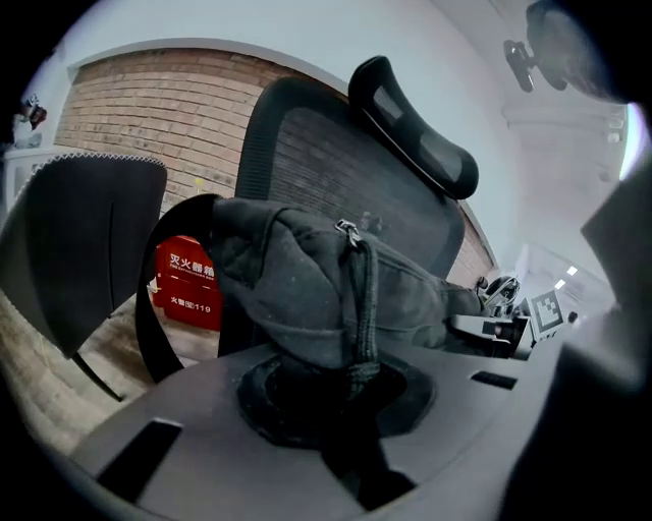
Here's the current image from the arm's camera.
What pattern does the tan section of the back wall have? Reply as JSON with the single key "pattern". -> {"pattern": "brick"}
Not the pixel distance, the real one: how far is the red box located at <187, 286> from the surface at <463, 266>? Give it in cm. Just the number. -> 235.4
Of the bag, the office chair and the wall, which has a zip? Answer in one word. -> Bag
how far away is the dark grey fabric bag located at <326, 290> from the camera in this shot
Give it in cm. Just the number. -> 8.2
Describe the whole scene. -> A dark grey fabric bag with a strap sits in the foreground on a grey surface, with a black mesh office chair behind it. A red box with white writing is on the floor to the left, near another dark chair. The room has a brick-patterned wall section, white walls and a light-coloured floor.
